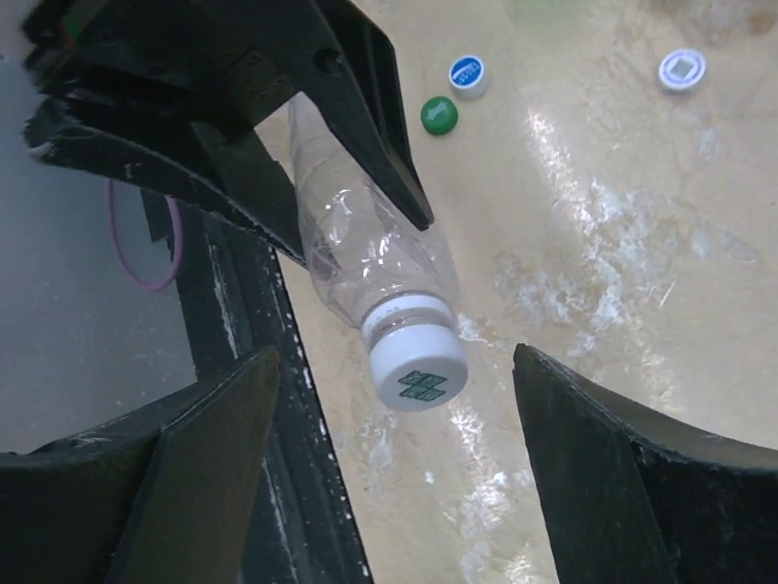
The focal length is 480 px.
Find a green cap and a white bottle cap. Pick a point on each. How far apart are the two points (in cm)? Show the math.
Green cap: at (439, 112), depth ≈ 38.6 cm
White bottle cap: at (468, 78), depth ≈ 38.0 cm
Offset in the image plane ≈ 3.4 cm
Depth offset = 38.6 - 38.0 = 0.6 cm
Distance = √(offset in the image plane² + depth offset²) = √(3.4² + 0.6²) = 3.5 cm
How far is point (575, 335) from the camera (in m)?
0.341
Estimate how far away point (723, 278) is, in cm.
31.4
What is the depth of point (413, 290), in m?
0.153
